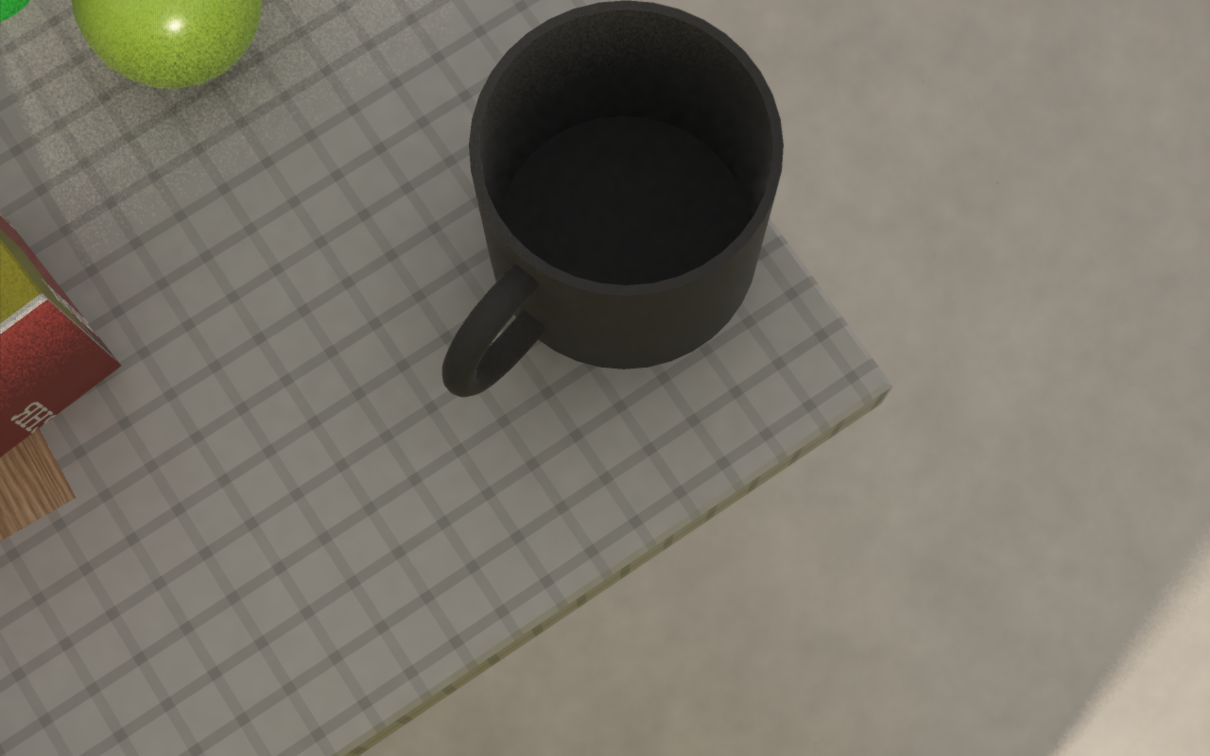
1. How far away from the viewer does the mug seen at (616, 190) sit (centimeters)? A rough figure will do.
57cm
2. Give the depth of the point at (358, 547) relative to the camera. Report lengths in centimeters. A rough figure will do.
54cm
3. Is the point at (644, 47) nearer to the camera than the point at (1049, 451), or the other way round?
The point at (644, 47)
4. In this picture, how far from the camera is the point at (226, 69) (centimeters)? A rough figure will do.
56cm
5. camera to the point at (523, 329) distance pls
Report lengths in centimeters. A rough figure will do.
54cm
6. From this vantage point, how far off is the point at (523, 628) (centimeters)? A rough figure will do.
54cm
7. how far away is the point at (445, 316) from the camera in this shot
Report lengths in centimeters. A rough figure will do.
56cm
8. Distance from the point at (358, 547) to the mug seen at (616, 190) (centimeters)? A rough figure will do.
14cm
